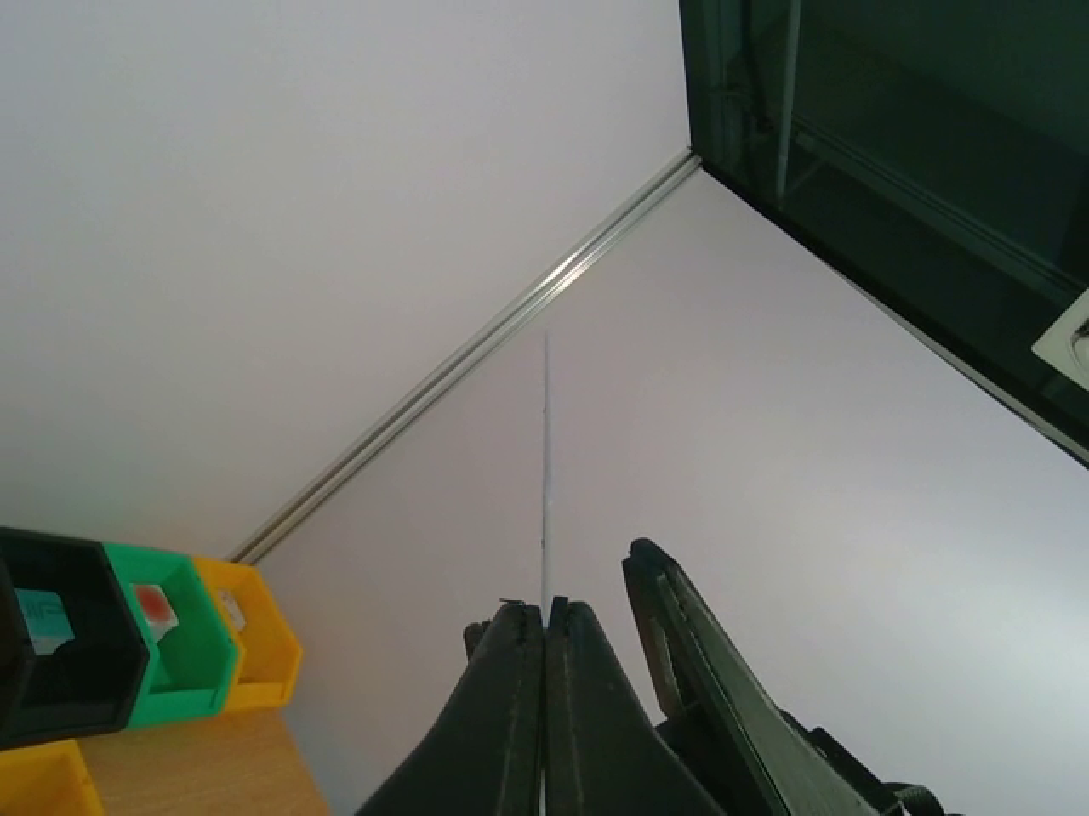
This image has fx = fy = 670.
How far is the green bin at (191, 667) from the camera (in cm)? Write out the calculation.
Real span ≈ 18.8 cm
Opposite edges: (164, 550), (187, 719)
Span in pixels = √((187 − 164)² + (719 − 550)²) = 171 px
Depth = focal length × real span ÷ span in pixels = 670 × 18.8 ÷ 171 = 73.7 cm
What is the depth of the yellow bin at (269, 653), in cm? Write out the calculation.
Real span ≈ 18.4 cm
Opposite edges: (240, 565), (266, 705)
Span in pixels = √((266 − 240)² + (705 − 565)²) = 142 px
Depth = focal length × real span ÷ span in pixels = 670 × 18.4 ÷ 142 = 86.8 cm
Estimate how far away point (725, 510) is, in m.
0.827
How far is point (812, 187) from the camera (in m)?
3.202
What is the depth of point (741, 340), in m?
0.894
